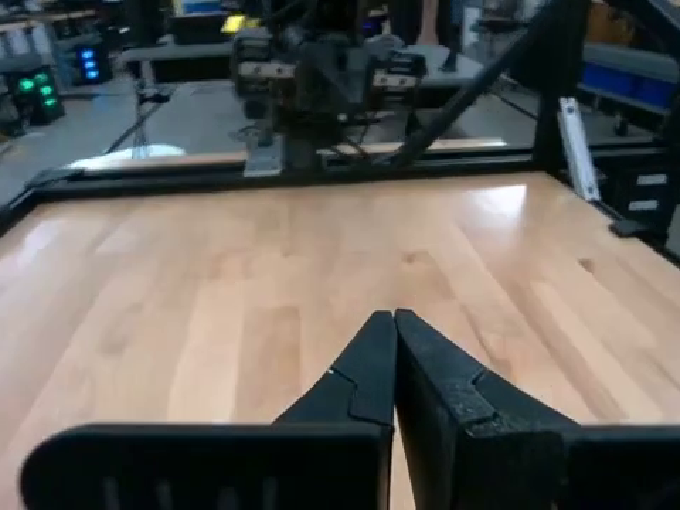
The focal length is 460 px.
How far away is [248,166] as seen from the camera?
68.1 cm

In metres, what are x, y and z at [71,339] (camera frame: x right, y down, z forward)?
(-0.226, 0.071, 0.390)

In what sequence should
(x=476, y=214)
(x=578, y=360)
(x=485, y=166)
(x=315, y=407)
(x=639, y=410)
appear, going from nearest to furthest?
(x=315, y=407), (x=639, y=410), (x=578, y=360), (x=476, y=214), (x=485, y=166)

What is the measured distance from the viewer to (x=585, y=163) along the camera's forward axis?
2.011ft

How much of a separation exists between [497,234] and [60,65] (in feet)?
17.60

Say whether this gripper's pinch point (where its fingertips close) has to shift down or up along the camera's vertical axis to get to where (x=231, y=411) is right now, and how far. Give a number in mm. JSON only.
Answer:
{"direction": "down", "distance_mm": 87}

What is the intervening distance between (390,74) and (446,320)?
0.794ft

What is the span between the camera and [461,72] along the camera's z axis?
1.01 metres

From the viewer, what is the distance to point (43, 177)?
0.68 metres

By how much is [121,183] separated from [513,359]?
0.57 metres

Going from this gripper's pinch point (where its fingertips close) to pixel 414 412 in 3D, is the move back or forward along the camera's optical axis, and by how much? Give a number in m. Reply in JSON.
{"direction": "back", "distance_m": 0.024}

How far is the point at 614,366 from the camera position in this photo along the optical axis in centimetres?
33.6

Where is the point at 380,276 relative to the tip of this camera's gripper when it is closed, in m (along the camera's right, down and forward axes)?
(0.027, 0.002, 0.346)

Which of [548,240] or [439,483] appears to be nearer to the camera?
[439,483]

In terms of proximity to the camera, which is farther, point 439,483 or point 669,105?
point 669,105

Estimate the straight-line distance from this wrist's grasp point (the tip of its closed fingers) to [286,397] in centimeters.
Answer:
23.6

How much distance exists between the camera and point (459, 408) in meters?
0.06

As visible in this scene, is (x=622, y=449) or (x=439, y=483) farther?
(x=439, y=483)

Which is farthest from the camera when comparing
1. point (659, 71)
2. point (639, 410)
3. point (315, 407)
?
point (659, 71)

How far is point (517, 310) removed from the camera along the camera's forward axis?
399mm

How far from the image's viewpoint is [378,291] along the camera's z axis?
43.3 centimetres

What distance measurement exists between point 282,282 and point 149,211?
0.878ft

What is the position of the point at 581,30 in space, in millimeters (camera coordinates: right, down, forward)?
(320, -298, 597)

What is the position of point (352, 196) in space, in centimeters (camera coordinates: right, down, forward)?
(1.7, -8.1, 63.6)

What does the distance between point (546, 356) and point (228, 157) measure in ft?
1.85

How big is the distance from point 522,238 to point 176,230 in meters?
0.41

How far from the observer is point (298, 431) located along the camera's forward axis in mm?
34
